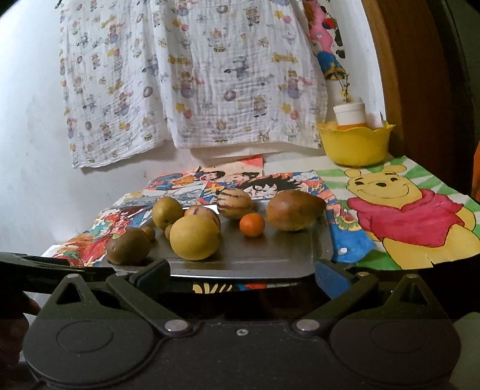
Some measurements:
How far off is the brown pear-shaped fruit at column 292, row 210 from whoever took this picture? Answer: About 10.4 inches
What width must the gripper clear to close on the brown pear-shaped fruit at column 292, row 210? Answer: About 2.6 inches
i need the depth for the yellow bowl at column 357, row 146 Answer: About 17.5 inches
